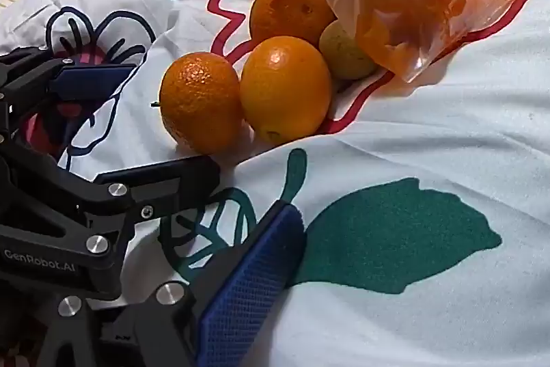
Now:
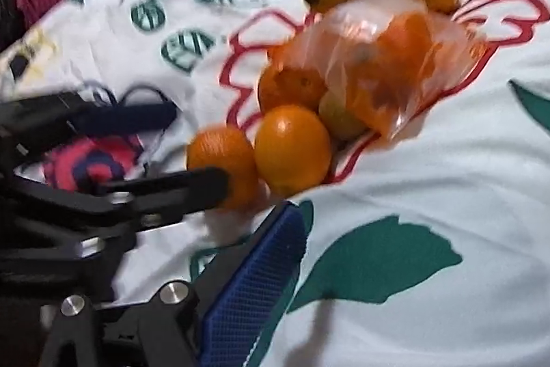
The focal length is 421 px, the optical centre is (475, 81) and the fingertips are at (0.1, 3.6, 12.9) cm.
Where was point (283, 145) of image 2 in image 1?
[274, 80]
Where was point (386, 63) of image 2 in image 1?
out of view
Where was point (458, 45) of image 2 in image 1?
out of view
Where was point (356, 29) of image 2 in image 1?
out of view
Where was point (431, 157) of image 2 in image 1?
[457, 109]
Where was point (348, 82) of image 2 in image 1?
[362, 11]
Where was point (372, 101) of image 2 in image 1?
[389, 36]
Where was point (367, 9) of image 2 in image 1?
out of view
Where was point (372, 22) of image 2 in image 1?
out of view
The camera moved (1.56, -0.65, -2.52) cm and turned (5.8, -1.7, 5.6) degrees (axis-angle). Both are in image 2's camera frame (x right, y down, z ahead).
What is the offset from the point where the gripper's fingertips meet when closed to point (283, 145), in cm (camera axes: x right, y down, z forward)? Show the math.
Same point in image 1: (274, 80)
Lens distortion: too large to triangulate
Estimated depth ~ 16.3 cm
Right of the camera ~ -8.1 cm
Down from the camera ~ 2.7 cm
Offset = (right, down, depth) - fingertips = (-8.1, 2.7, 16.3) - (0.1, 3.6, 12.9) = (-8.2, -0.9, 3.4) cm
If I closed now, would that point be between the fingertips? no
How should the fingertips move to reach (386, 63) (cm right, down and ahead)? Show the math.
Same point in image 1: out of view, so can't triangulate
Estimated depth ~ 16.5 cm
Right of the camera = (x - centre x) * depth / focal length = (386 - 475) * 16.5 / 421 = -3.5 cm
Down from the camera = (y - centre y) * depth / focal length = (63 - 81) * 16.5 / 421 = -0.7 cm
Offset = (right, down, depth) - fingertips = (-3.5, -0.7, 16.5) - (0.1, 3.6, 12.9) = (-3.6, -4.3, 3.6) cm
If I closed now, would that point be between the fingertips? no
